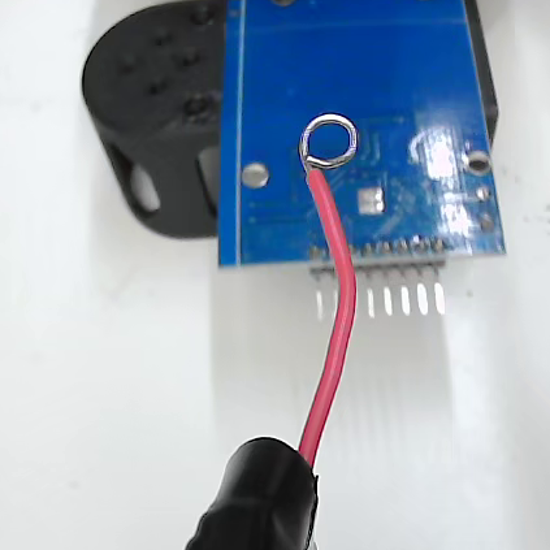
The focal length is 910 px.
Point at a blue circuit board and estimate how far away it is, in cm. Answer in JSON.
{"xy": [355, 43], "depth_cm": 30.7}
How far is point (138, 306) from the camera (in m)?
0.349
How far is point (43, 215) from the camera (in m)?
0.369
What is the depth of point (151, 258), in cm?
35.8
